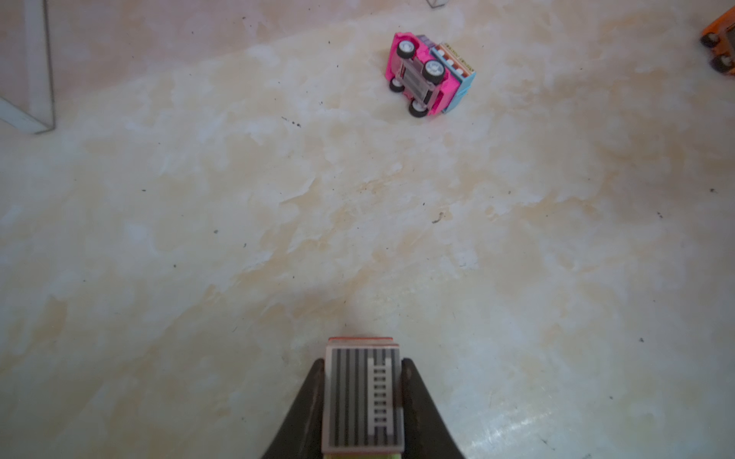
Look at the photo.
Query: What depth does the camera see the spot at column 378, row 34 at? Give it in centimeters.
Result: 19.3
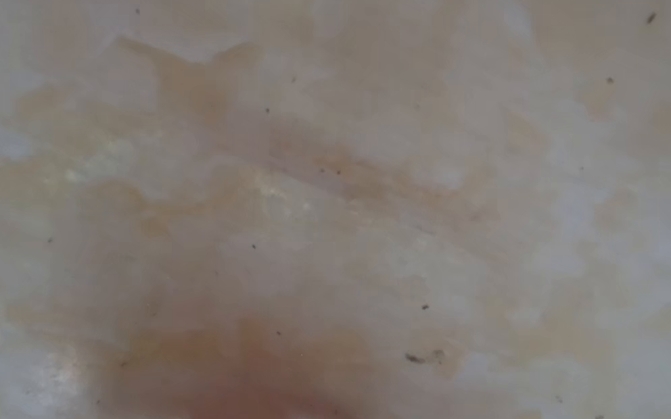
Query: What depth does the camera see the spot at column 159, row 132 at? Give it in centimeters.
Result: 8.9
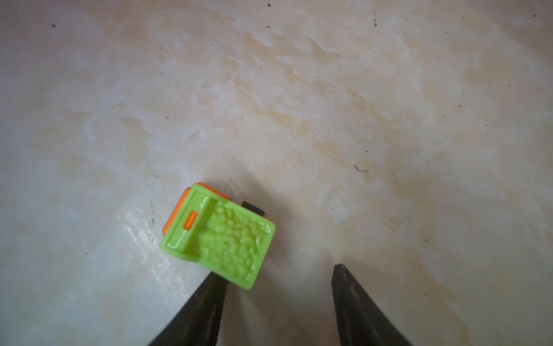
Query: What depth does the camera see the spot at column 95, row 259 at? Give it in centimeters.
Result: 9.9
